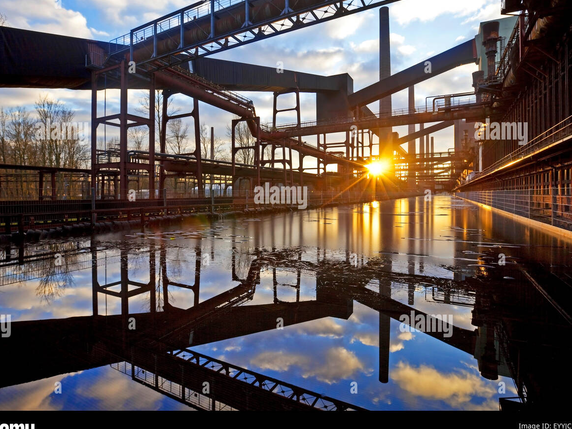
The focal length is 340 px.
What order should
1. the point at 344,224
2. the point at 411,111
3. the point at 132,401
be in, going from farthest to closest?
1. the point at 411,111
2. the point at 344,224
3. the point at 132,401

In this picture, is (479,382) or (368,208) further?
(368,208)

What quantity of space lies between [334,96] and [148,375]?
57086 millimetres

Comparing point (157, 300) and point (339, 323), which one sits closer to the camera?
point (339, 323)

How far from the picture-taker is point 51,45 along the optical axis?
62.5ft

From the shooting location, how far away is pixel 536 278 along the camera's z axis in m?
5.60

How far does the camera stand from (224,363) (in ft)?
9.00

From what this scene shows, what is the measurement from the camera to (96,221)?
14198mm

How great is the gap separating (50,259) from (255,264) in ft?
14.6

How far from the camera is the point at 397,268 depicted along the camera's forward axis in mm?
6460

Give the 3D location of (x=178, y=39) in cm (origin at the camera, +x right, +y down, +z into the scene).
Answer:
(-623, -1012, 1993)

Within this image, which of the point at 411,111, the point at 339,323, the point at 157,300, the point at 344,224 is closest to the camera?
the point at 339,323

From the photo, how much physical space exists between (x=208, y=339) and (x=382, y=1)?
58.5 feet

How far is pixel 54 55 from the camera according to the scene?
63.4ft

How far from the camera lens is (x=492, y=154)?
46.5 m

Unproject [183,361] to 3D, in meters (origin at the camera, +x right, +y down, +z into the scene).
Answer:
(-0.83, 1.19, 2.75)

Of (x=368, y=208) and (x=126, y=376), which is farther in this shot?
(x=368, y=208)

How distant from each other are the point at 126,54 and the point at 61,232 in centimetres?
1411

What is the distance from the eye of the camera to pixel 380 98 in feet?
194

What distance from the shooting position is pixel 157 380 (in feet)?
8.06

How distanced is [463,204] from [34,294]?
134 ft

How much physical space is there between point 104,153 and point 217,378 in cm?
2846

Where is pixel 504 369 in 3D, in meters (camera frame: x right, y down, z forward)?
(1.69, 1.20, 2.68)
